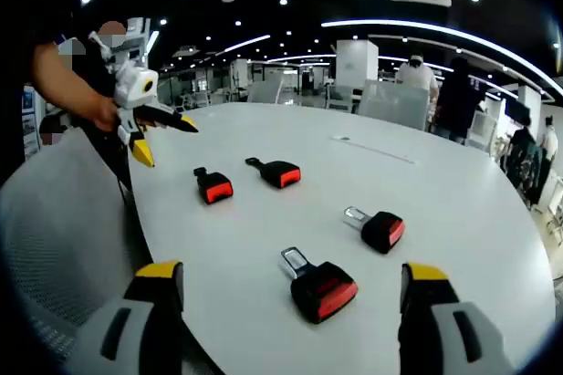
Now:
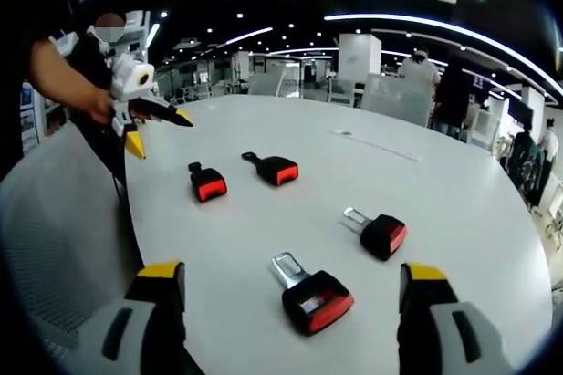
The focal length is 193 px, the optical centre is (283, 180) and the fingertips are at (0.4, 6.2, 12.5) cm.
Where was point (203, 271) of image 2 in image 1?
[212, 269]
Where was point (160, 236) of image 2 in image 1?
[168, 239]
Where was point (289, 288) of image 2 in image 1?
[297, 279]
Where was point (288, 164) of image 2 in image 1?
[291, 168]
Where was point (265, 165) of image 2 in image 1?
[268, 169]
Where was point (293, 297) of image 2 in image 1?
[301, 287]
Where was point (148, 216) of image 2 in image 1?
[155, 221]
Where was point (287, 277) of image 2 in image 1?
[294, 270]
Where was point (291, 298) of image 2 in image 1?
[299, 288]
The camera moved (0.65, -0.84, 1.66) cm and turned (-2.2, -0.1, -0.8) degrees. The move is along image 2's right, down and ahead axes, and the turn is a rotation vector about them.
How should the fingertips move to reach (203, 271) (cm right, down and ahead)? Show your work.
Same point in image 1: (212, 269)
Lens distortion: too large to triangulate
Depth ≈ 17.7 cm
Right of the camera ≈ -8.5 cm
Down from the camera ≈ 9.7 cm
Offset = (right, down, depth) - fingertips = (-8.5, 9.7, 17.7) - (0.4, 6.2, 12.5) = (-8.9, 3.5, 5.2) cm
Is that point where the fingertips would close? no
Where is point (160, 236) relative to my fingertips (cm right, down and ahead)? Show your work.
Same point in image 1: (168, 239)
Lens distortion: too large to triangulate
Depth ≈ 21.2 cm
Right of the camera ≈ -16.5 cm
Down from the camera ≈ 7.5 cm
Offset = (right, down, depth) - fingertips = (-16.5, 7.5, 21.2) - (0.4, 6.2, 12.5) = (-16.9, 1.3, 8.7) cm
Is that point where the fingertips would close? no
